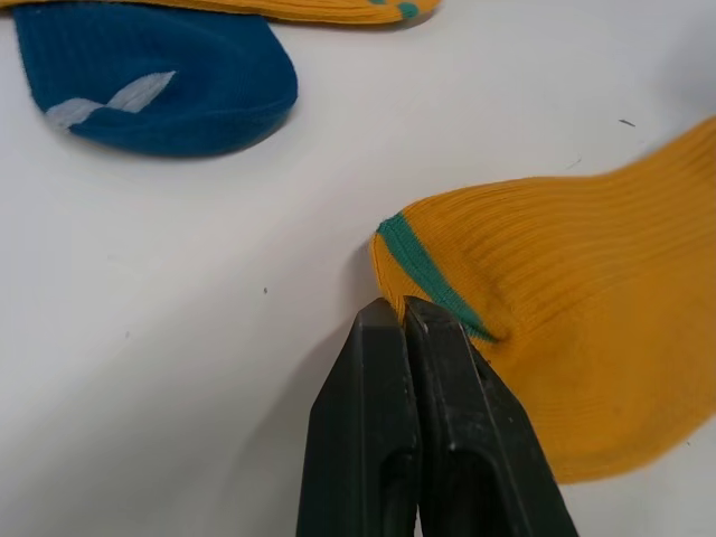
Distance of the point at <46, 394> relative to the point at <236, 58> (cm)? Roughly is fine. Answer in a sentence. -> The Euclidean distance from the point at <236, 58> to the point at <46, 394> measures 11 centimetres.
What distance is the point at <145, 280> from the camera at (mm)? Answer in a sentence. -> From the viewpoint of this photo, the point at <145, 280> is 111 millimetres away.
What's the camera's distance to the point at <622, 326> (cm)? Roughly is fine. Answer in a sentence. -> In camera coordinates, the point at <622, 326> has a depth of 12 centimetres.
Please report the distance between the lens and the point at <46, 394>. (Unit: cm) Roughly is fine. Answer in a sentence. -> Along the camera's viewing axis, the point at <46, 394> is 9 centimetres out.
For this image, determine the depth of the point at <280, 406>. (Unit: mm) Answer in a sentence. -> In this image, the depth of the point at <280, 406> is roughly 102 millimetres.
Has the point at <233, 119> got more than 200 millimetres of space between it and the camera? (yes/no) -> no
